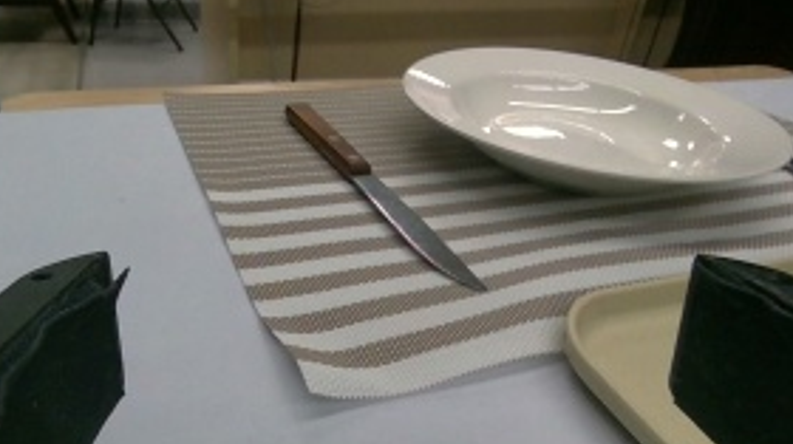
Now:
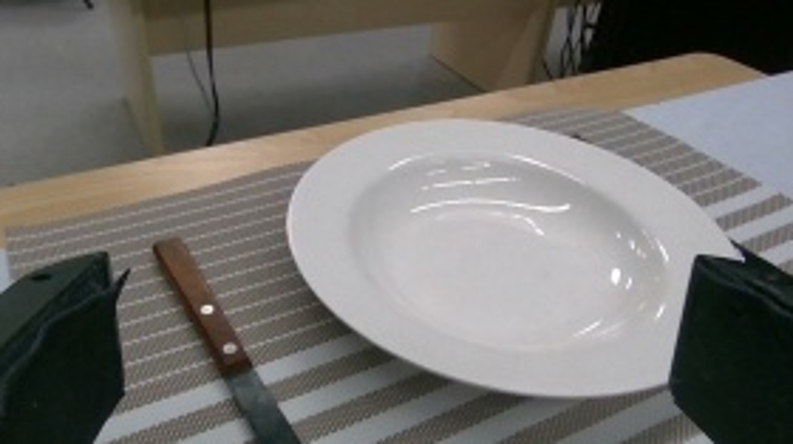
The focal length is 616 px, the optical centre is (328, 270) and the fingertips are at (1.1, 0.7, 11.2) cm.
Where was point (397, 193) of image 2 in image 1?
[492, 91]
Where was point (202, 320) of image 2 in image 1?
[329, 143]
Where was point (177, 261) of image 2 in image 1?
[306, 113]
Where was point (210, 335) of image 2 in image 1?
[336, 150]
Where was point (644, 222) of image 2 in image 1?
[705, 117]
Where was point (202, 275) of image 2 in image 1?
[326, 122]
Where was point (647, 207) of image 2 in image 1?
[707, 110]
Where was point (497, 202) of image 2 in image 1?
[576, 109]
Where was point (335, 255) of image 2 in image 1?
[444, 105]
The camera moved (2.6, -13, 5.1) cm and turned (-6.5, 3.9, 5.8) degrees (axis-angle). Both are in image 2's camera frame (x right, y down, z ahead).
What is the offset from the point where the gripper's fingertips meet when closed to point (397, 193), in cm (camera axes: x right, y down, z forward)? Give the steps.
Match in image 1: (492, 91)
Lens distortion: small
Without the rotation = (492, 91) rotated by (6.5, -3.9, -5.8) degrees = (431, 1)
Shift in y = 1 − 193 = -192 px
Pixels from centre = 1 − 270 = -269 px
Depth = (focal length × move down − pixels from centre × move ahead) / shift = (616 × (-13) − (-269) × 5.1) / (-192) = (-8008 − (-1371.9)) / (-192) = -6636.1 / (-192) = 34.6 cm
Right of the camera = (x − centre x) × depth / focal length = (397 − 328) × 34.6 / 616 = 3.9 cm
Down from the camera = (y − centre y) × depth / focal length = (193 − 270) × 34.6 / 616 = -4.3 cm
From the fingertips = (right, down, depth) − fingertips = (3.9, -4.3, 34.6) − (1.1, 0.7, 11.2) = (2.8, -5.0, 23.4) cm
Between the fingers? no
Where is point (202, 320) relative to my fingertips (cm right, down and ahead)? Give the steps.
Match in image 1: (329, 143)
Lens distortion: small
Without the rotation = (329, 143) rotated by (6.5, -3.9, -5.8) degrees = (270, 70)
Shift in y = 70 − 320 = -250 px
Pixels from centre = 70 − 270 = -200 px
Depth = (focal length × move down − pixels from centre × move ahead) / shift = (616 × (-13) − (-200) × 5.1) / (-250) = (-8008 − (-1020)) / (-250) = -6988 / (-250) = 28.0 cm
Right of the camera = (x − centre x) × depth / focal length = (202 − 328) × 28.0 / 616 = -5.7 cm
Down from the camera = (y − centre y) × depth / focal length = (320 − 270) × 28.0 / 616 = 2.3 cm
From the fingertips = (right, down, depth) − fingertips = (-5.7, 2.3, 28.0) − (1.1, 0.7, 11.2) = (-6.8, 1.6, 16.8) cm
Between the fingers? no
